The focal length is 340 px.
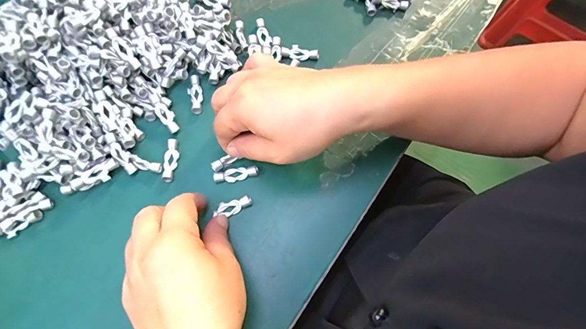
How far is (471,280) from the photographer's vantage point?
168 mm

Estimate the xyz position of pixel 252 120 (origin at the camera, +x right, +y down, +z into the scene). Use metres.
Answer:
(-0.028, -0.030, 0.233)

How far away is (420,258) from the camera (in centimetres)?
20.1

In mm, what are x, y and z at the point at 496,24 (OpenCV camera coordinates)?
(713, -493, 1206)

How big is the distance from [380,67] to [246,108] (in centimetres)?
10.2

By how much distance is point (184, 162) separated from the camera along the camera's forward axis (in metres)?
0.300

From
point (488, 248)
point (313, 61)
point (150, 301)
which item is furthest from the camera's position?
point (313, 61)

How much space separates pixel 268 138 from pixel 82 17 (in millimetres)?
198

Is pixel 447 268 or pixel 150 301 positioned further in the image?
pixel 150 301

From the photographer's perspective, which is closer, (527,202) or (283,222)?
(527,202)

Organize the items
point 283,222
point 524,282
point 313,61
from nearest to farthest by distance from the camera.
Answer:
point 524,282 < point 283,222 < point 313,61

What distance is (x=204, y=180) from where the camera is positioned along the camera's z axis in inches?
11.61

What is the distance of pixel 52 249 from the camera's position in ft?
0.918

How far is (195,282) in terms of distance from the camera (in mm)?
198

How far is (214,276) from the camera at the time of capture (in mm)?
208

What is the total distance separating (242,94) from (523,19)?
1286 mm

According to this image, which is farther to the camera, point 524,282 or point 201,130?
point 201,130

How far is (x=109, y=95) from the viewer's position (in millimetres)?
301

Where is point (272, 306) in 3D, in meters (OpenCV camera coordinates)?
(-0.015, 0.108, 0.262)

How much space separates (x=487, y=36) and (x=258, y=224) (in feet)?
4.421

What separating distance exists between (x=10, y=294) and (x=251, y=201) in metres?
0.201

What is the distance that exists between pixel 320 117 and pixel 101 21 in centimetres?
21.6

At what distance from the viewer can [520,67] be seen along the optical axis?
0.256 meters
